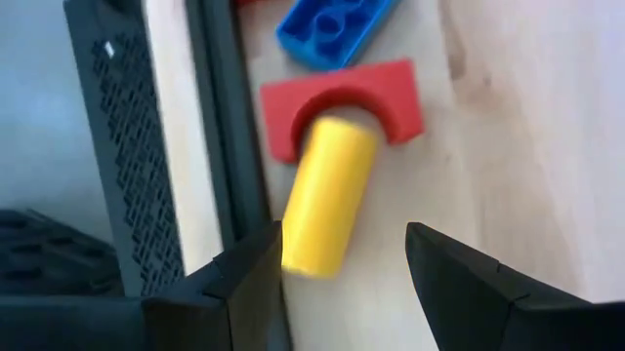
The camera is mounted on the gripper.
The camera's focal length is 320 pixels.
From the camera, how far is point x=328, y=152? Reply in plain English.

Somewhere near 12.2 cm.

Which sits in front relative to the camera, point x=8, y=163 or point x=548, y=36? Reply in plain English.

Pretty sure it's point x=548, y=36.

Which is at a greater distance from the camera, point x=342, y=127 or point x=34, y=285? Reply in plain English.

Point x=34, y=285 is the more distant one.

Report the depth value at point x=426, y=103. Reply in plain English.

That's 15.0 cm.

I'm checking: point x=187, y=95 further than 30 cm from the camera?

no

